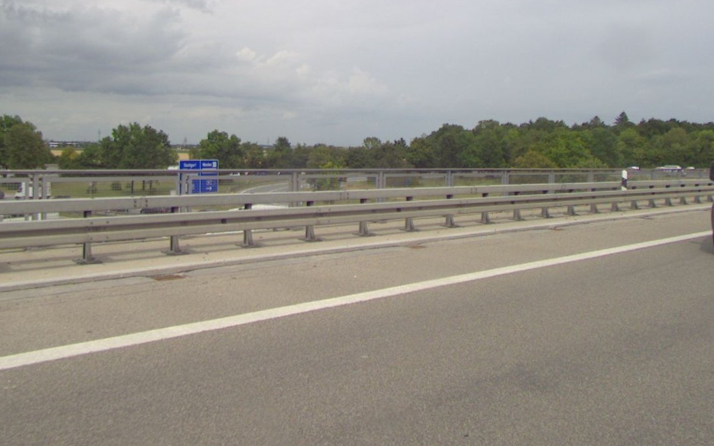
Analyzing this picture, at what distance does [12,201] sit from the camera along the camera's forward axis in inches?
300

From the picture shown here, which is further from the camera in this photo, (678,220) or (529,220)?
(678,220)

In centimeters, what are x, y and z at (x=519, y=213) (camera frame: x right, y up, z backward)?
(383, 24, -1613)

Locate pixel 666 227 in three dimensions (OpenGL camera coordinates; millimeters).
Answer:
(6950, -55, -15705)

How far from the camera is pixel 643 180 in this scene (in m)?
20.9

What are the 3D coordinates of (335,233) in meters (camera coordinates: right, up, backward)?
(-0.41, -0.18, -12.06)

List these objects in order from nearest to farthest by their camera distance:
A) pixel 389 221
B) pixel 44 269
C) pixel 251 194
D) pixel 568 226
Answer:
pixel 44 269 < pixel 251 194 < pixel 389 221 < pixel 568 226

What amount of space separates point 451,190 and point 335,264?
17.1 ft

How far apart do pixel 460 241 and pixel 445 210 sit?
47.2 inches

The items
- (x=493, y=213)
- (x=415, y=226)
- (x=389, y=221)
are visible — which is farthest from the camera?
(x=493, y=213)

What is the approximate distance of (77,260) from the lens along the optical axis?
27.5 ft

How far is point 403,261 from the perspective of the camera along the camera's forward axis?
9809mm

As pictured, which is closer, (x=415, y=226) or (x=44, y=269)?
(x=44, y=269)

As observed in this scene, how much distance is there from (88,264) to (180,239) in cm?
227

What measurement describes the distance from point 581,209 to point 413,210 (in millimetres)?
7929

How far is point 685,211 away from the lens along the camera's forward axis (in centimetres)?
2073

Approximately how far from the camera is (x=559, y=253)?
11009 mm

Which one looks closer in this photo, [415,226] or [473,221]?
[415,226]

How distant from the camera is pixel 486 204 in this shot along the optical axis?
14541mm

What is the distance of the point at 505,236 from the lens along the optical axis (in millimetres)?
13323

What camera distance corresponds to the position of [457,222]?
14.6 metres

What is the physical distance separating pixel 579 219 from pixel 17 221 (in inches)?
504

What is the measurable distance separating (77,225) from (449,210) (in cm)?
770
